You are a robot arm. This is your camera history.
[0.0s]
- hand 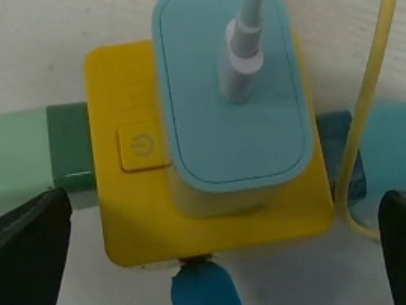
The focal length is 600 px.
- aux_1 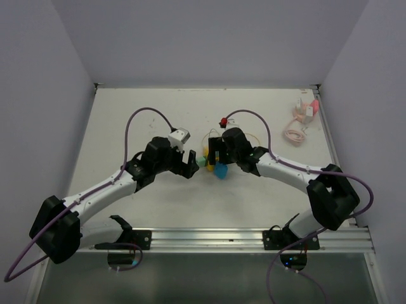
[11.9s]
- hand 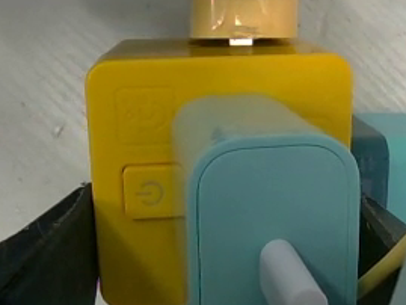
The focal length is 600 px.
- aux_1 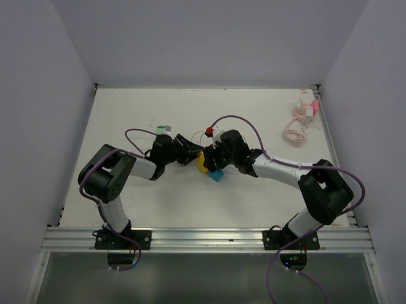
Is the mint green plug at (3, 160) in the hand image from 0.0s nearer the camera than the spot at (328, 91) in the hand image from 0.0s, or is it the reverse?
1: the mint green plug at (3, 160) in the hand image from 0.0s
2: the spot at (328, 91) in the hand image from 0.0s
1
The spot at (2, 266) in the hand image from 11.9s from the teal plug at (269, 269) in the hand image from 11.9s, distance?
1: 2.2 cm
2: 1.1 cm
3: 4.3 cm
3
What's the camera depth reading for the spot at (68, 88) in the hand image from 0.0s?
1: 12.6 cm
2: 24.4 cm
2
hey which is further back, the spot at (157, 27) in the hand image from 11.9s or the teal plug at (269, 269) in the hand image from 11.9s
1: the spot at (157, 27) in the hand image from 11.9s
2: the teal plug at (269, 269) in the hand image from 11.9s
1
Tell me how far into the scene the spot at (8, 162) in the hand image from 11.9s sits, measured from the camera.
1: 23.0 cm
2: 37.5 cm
1
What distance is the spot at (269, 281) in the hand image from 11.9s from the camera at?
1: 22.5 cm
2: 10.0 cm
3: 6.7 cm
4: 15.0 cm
2
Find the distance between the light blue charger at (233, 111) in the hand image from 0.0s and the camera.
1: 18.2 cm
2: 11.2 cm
2
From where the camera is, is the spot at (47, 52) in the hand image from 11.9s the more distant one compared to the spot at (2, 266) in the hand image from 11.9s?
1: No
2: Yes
2
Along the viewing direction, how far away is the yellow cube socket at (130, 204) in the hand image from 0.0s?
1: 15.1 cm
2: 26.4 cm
1
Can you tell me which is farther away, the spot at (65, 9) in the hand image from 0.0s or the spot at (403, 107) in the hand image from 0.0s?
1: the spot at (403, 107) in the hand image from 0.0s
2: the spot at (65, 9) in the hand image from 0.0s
2
